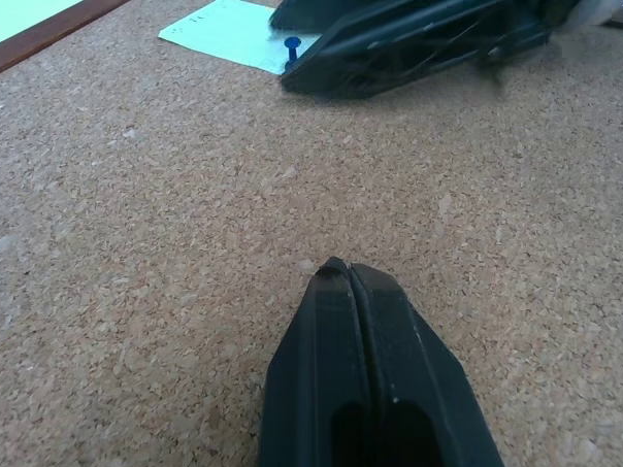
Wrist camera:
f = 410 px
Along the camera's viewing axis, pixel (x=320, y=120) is 5.8 in out.
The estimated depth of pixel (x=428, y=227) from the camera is 4.6 in.
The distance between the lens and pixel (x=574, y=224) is 4.6 in.
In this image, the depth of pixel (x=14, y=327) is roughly 3.9 in.
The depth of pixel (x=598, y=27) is 7.4 in.
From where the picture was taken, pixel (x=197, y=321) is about 4.0 in away.
